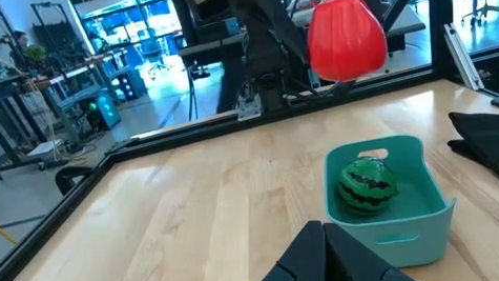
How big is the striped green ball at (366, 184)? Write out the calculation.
Physical size ≈ 6.0 cm
Opposite edges: (341, 200), (391, 169)
Apparent size = √((391 - 341)² + (200 - 169)²) = 59 px
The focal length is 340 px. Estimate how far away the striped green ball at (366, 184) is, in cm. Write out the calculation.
Depth = focal length · physical size / apparent size = 340 · 6.0 / 59 = 34.6 cm
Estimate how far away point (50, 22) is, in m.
4.009
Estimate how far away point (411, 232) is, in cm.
26.4
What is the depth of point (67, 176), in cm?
64.1
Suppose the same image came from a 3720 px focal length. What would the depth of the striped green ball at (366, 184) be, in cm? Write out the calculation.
Depth = focal length · physical size / apparent size = 3720 · 6.0 / 59 = 378.3 cm
